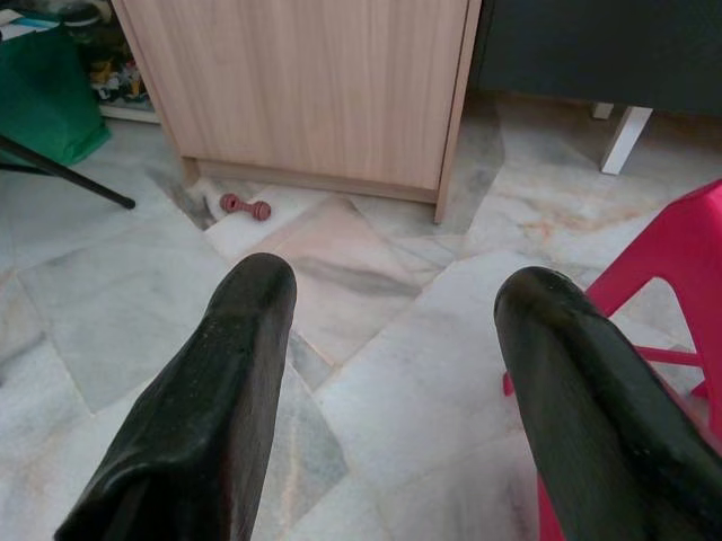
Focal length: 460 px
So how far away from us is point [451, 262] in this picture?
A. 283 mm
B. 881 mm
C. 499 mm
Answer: B
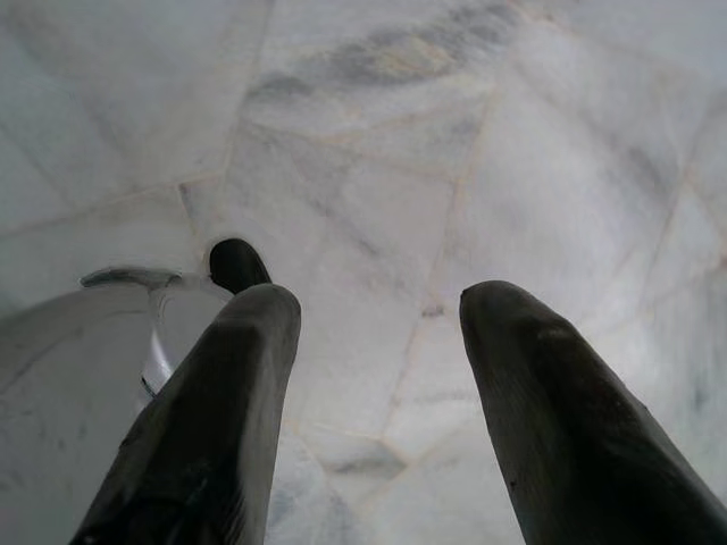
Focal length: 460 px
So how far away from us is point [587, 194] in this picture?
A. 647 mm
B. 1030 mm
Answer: A
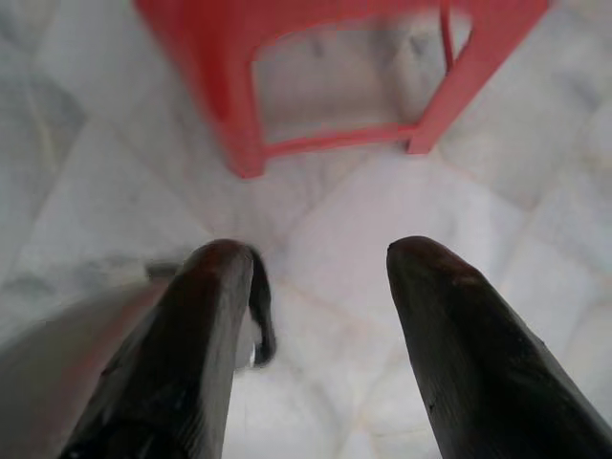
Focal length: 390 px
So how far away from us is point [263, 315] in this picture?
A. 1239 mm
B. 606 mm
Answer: B
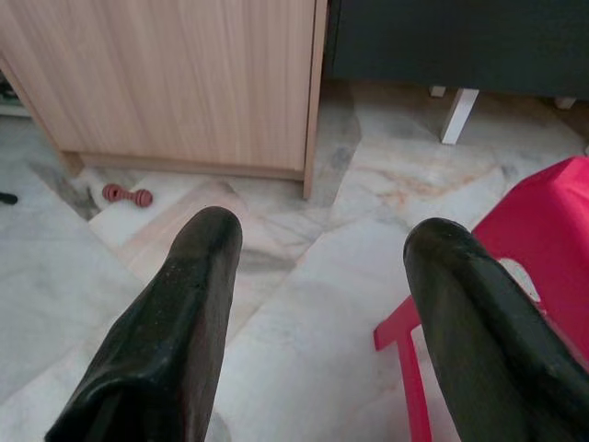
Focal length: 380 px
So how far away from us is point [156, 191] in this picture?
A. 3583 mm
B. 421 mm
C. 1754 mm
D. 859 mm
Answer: D
